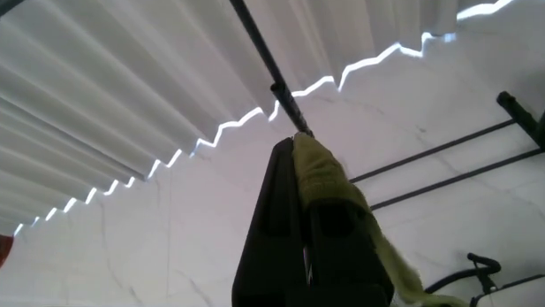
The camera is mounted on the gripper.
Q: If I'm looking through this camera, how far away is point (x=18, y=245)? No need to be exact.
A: ~7 ft.
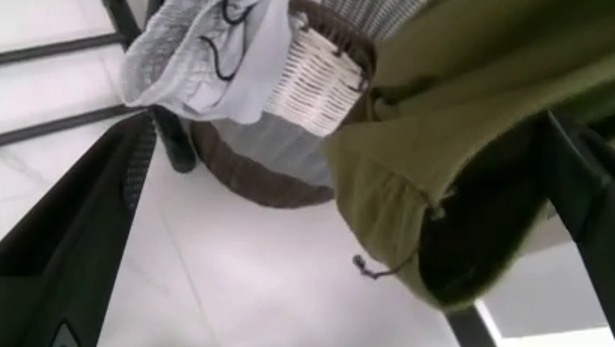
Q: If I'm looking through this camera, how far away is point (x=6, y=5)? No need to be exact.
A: ~3 ft.
